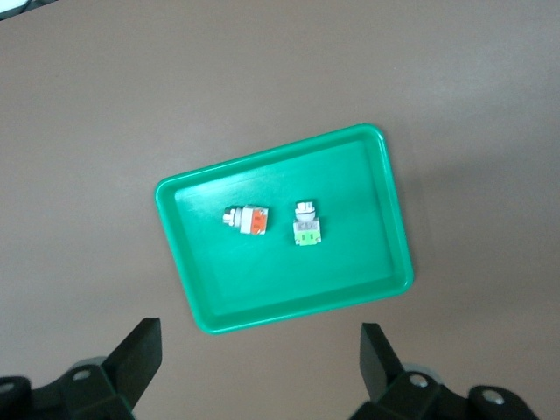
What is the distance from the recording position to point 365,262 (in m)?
0.52

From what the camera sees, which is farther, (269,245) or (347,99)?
(269,245)

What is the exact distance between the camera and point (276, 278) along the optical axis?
52.9 centimetres

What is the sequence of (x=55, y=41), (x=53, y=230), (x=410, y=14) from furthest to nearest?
(x=53, y=230)
(x=55, y=41)
(x=410, y=14)

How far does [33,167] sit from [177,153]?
0.23 metres

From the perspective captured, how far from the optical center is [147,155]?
1.659 feet

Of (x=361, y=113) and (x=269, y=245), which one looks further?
(x=269, y=245)

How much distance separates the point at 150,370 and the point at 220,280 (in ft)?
1.31

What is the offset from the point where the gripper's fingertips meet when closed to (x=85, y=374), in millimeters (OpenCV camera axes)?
(-51, -13, -60)

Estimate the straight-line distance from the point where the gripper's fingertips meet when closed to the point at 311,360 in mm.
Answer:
428

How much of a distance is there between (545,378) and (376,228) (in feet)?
1.19

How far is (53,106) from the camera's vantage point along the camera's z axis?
19.68 inches

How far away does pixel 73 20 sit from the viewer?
477 millimetres

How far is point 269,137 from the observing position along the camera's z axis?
492 mm

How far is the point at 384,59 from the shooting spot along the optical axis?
464 millimetres

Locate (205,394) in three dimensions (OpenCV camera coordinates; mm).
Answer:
(-132, 306, 571)

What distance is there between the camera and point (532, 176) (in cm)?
48.0

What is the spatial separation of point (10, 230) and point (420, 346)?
0.68 m

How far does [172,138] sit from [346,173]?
0.26 m

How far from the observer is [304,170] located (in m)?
0.50

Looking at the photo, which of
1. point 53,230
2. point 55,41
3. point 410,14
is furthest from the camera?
point 53,230

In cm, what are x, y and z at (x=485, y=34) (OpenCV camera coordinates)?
(27.2, -24.1, 45.2)

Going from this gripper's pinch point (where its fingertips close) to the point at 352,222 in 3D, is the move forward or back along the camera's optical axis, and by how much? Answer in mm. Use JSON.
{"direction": "forward", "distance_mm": 342}

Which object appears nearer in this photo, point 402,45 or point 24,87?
point 402,45

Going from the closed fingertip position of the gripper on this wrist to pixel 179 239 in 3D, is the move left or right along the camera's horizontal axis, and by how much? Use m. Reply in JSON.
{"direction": "left", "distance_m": 0.146}

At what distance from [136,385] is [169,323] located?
0.46m

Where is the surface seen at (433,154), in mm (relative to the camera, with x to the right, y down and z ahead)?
(216, -85, 483)
